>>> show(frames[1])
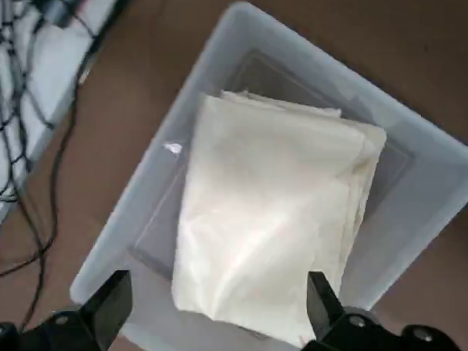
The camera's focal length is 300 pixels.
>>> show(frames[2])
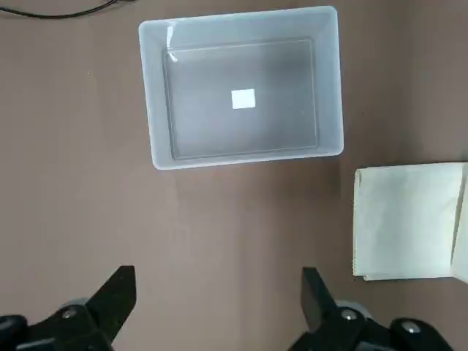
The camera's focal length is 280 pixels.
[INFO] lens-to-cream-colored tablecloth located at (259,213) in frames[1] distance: 29.0 centimetres
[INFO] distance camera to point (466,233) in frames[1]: 33.3 centimetres
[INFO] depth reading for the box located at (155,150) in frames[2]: 48.3 centimetres
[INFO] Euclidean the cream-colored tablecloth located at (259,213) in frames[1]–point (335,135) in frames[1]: 10.2 centimetres
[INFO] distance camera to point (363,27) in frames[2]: 55.4 centimetres
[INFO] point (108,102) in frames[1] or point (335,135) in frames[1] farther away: point (108,102) in frames[1]
